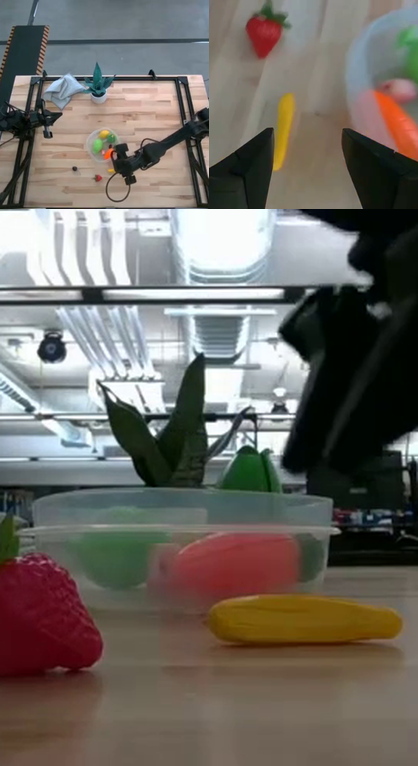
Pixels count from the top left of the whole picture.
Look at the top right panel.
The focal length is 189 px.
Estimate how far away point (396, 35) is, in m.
0.183
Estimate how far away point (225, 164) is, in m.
0.065
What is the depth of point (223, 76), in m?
0.173
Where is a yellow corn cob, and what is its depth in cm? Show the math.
Pixel: (282, 131)
Edges: (279, 169), (287, 93)
Apparent size = √((287 − 279)² + (169 − 93)²) = 76 px
True size ≈ 6.5 cm
Depth = focal length × true size ÷ apparent size = 189 × 6.5 ÷ 76 = 16.2 cm
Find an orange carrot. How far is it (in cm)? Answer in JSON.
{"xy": [404, 129], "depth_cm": 13.6}
